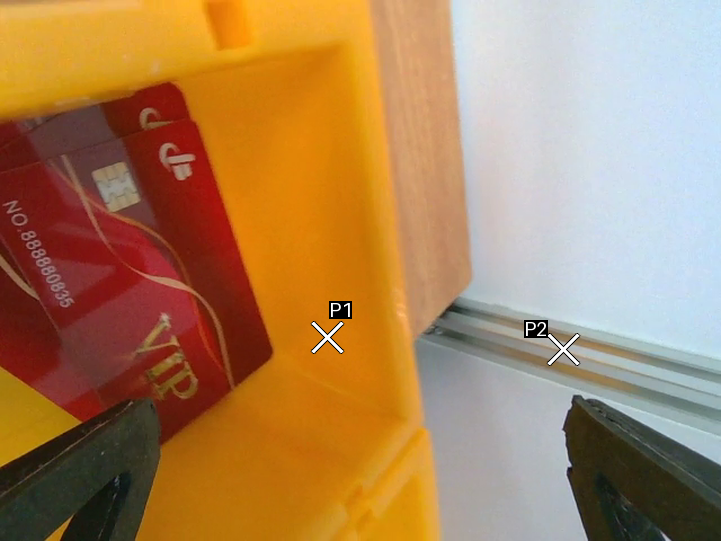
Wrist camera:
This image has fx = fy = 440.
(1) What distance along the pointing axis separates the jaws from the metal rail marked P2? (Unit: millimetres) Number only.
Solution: 166
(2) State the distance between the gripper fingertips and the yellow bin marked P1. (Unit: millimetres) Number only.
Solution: 38
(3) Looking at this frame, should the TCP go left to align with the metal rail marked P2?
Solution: No
